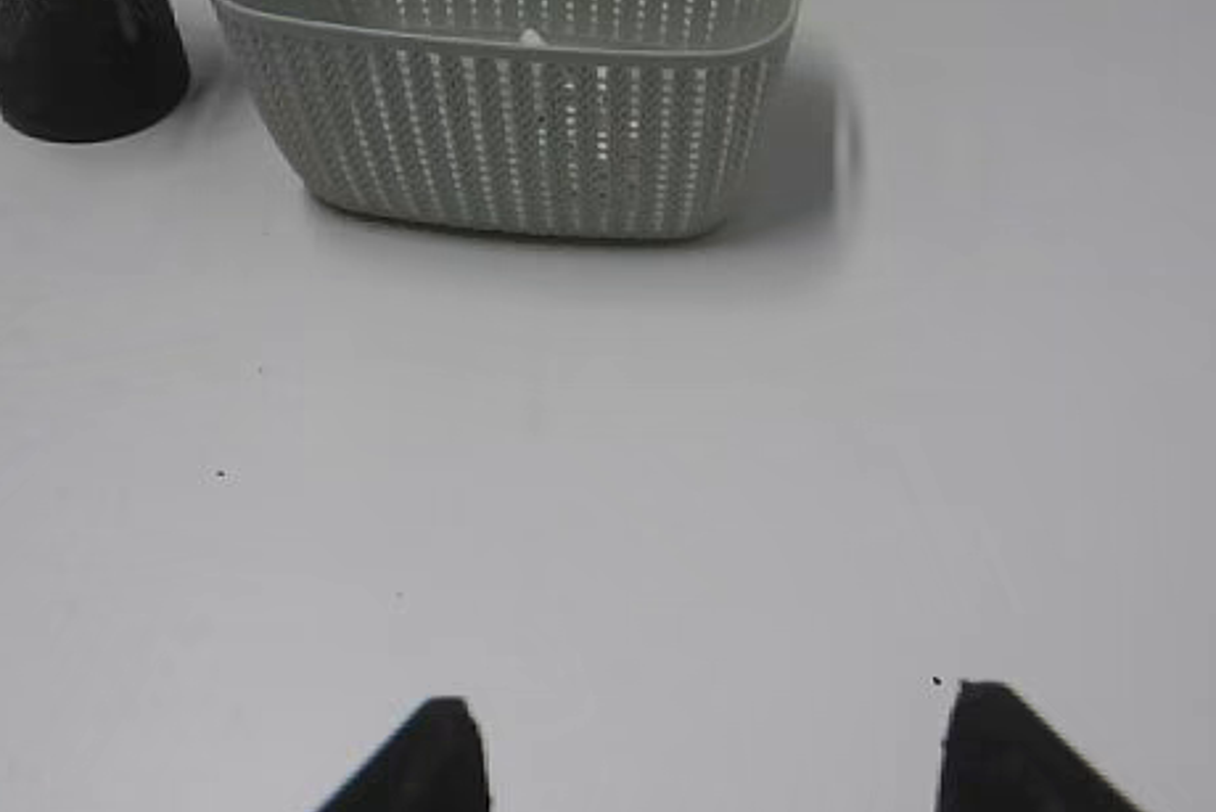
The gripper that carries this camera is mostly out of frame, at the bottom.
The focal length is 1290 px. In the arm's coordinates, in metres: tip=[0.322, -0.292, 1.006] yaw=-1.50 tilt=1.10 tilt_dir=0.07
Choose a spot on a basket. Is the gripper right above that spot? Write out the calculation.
Basket: at (540, 125)
Spot straight below the gripper: below the image
Offset right in the image ≈ -0.054 m
Offset up in the image ≈ 0.323 m
Image right, in the arm's axes = (cos(yaw), sin(yaw)) = (cos(-1.50), sin(-1.50)) = (0.071, -0.997)
Image up, in the arm's axes = (-sin(yaw), cos(yaw)) = (0.997, 0.071)
Move = offset right * image right + offset up * image up = -0.054 * (0.071, -0.997) + 0.323 * (0.997, 0.071) = (0.318, 0.077) m
Target = tip + move = (0.322, -0.292) + (0.318, 0.077) = (0.640, -0.215) m
Length of the move = sqrt(0.318^2 + 0.077^2) = 0.327 m
Lined up (within 0.02 m)? 0.327 >= 0.02, so no
